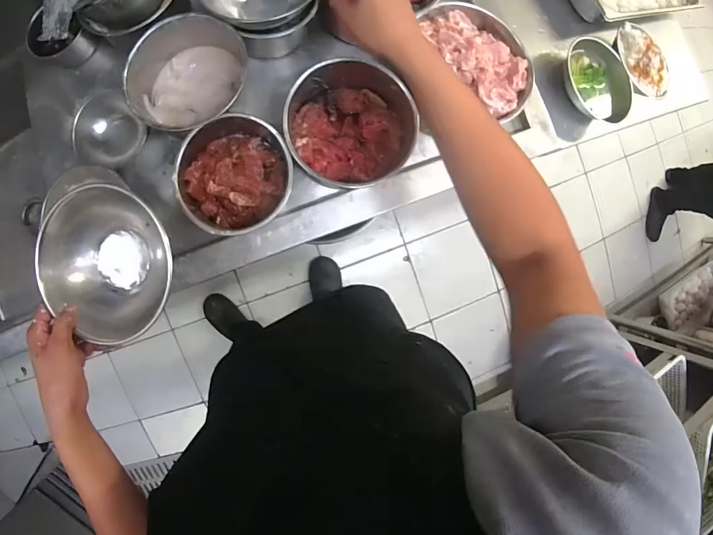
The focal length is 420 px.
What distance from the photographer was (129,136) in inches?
21.72

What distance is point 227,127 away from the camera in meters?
0.557

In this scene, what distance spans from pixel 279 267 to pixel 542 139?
0.971m

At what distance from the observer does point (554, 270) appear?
330mm

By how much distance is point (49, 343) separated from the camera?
329mm

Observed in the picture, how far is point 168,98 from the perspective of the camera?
0.544 metres

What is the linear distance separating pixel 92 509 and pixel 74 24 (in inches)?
25.87

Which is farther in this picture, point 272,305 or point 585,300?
point 272,305

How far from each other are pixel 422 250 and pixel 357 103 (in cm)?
91.2

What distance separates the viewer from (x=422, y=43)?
348 mm

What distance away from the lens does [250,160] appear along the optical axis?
548 millimetres

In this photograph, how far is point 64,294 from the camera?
0.388 meters

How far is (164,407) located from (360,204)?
113.0 centimetres

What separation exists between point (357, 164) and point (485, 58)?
0.796ft

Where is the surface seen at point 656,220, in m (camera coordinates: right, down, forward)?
(1.310, -0.186, 1.441)

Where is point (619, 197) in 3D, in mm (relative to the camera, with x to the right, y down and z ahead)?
(1108, -277, 1462)

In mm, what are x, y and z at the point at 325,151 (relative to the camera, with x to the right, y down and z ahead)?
(-44, -167, 582)

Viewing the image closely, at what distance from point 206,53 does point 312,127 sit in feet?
0.671

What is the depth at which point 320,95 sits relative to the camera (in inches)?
22.67
